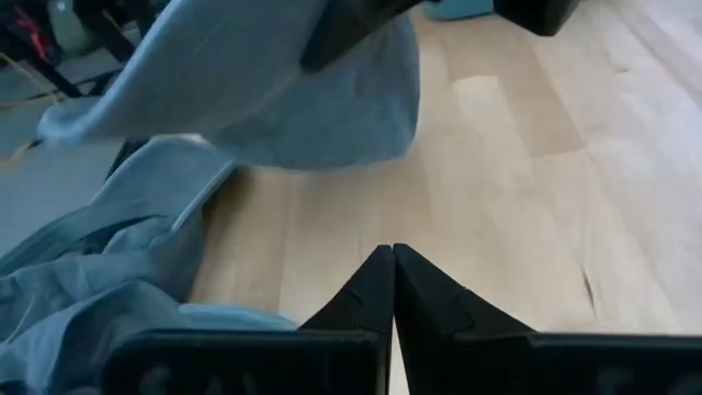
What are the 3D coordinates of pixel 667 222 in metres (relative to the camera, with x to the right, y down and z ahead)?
(0.229, 0.015, 0.257)

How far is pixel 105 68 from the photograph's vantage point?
3053mm

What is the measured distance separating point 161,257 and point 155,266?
1.1 cm

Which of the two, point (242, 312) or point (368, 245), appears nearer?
point (242, 312)

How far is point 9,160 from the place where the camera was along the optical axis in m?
2.618

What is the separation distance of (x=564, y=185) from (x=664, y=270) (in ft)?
0.294

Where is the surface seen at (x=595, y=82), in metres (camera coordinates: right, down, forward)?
(0.240, -0.118, 0.350)

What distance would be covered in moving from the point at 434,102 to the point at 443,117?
0.093 ft

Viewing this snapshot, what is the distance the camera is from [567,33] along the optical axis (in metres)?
0.402

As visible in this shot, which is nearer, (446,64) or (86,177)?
(446,64)

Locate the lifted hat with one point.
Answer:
(275,77)

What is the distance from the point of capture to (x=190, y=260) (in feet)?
1.148

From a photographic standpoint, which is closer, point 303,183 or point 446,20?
point 303,183

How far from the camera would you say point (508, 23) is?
442 mm

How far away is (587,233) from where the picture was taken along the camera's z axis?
26.8 centimetres

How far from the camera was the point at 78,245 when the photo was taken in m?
0.380

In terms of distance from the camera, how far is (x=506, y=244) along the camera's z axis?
0.922ft

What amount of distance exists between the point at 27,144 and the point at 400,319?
3657 millimetres
